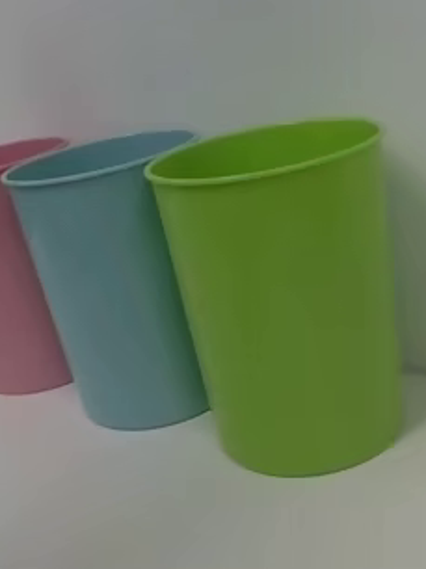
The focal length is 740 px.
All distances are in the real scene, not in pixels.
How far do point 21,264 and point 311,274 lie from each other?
324mm

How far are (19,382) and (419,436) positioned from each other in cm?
39.8

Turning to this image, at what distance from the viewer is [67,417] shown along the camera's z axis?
0.68 m

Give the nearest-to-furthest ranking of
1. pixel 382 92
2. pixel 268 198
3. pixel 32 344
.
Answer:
pixel 268 198
pixel 382 92
pixel 32 344

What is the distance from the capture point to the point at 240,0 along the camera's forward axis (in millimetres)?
588

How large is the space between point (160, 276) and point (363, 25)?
237mm

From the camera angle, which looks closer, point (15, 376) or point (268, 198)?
point (268, 198)

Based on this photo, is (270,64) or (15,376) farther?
(15,376)

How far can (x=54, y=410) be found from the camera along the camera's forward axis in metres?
0.69

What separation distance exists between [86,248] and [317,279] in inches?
7.55

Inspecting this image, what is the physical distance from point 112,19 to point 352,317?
372 millimetres

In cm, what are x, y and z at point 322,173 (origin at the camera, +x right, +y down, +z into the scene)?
(6.5, -6.5, 43.7)

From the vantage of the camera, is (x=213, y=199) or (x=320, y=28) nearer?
(x=213, y=199)

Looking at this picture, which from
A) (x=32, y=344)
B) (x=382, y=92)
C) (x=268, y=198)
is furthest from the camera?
(x=32, y=344)

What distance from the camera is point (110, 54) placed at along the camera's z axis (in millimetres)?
694

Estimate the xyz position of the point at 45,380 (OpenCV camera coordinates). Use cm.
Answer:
(-16.6, 9.6, 73.0)

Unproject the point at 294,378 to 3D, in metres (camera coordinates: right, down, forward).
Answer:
(0.055, 0.063, 0.487)

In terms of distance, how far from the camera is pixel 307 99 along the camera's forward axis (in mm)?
586

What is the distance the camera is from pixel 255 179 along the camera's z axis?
0.43 metres

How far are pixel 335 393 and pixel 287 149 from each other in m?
0.20

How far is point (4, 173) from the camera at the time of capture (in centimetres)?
61.4

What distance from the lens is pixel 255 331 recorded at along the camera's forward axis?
48.1 cm

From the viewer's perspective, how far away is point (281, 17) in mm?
571
